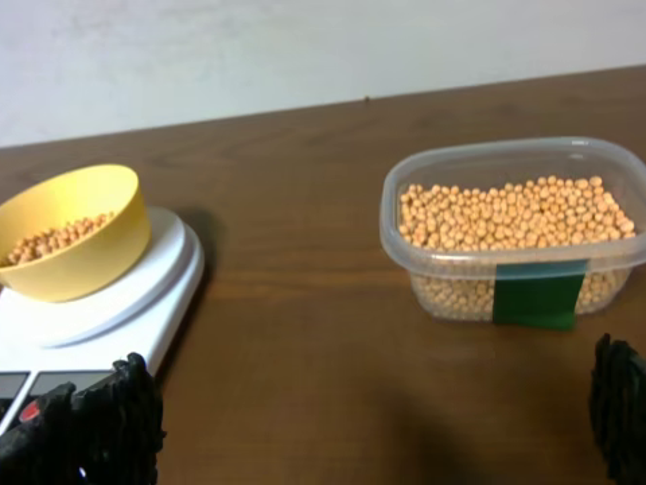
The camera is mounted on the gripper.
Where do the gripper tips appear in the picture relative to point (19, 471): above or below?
above
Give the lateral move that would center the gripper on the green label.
right: 0.096m
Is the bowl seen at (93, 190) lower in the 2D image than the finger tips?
no
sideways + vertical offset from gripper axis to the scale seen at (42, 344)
left: 0.217m / down: 0.113m
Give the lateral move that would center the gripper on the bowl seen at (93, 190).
left: 0.219m
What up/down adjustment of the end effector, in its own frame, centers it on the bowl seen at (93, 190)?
down: 0.037m
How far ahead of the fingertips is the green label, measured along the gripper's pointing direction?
~0.141m
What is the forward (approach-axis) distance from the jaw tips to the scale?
~0.163m
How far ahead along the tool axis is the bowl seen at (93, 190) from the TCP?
~0.261m
